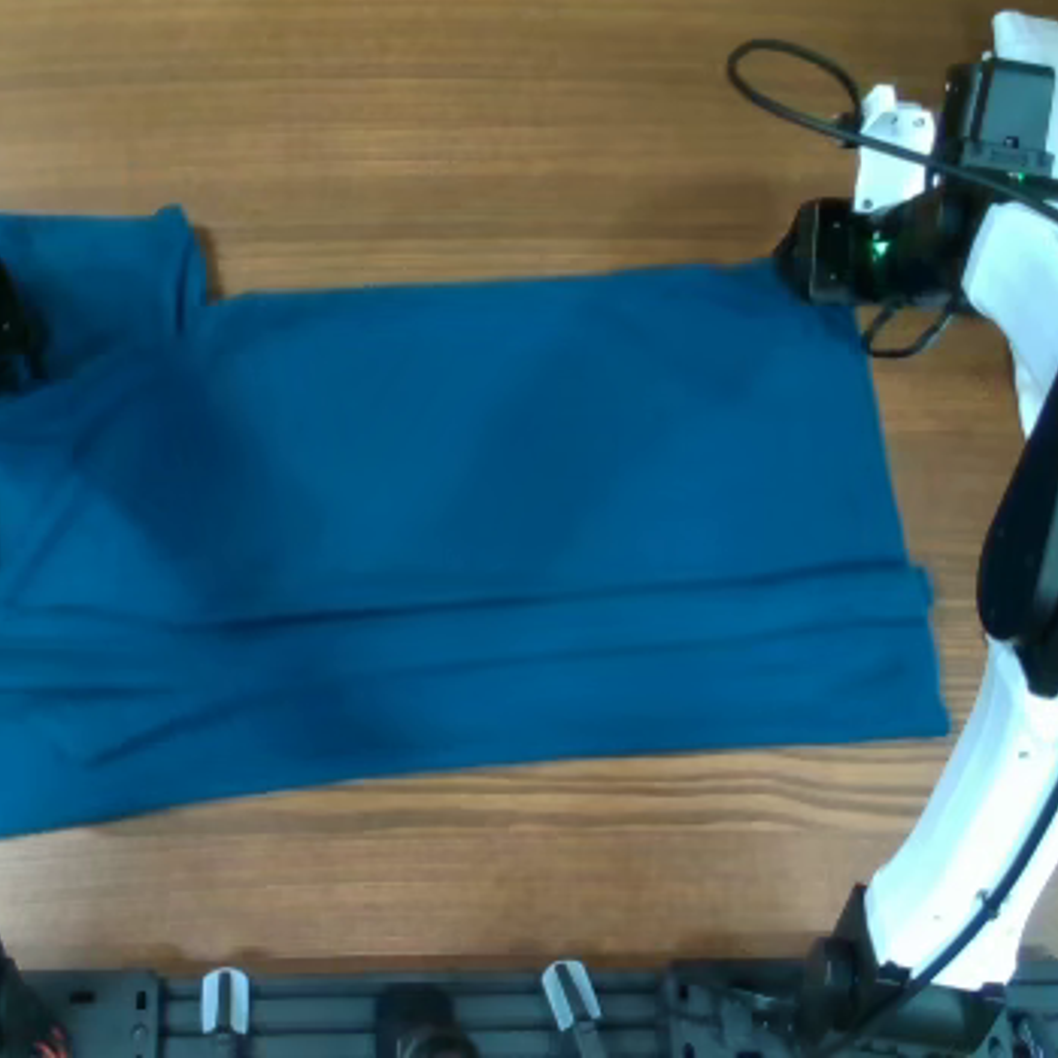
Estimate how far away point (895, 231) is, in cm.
84.4
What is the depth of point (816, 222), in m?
0.88
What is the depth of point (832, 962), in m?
0.71
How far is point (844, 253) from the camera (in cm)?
88.8
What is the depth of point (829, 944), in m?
0.72
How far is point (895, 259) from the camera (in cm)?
84.6
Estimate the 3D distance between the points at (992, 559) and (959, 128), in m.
0.32
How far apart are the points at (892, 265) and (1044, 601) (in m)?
0.36
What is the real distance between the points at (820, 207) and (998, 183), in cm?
16.9
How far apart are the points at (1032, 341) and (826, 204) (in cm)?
26.8
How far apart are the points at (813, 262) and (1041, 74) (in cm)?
17.0
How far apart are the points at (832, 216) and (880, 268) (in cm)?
5.1
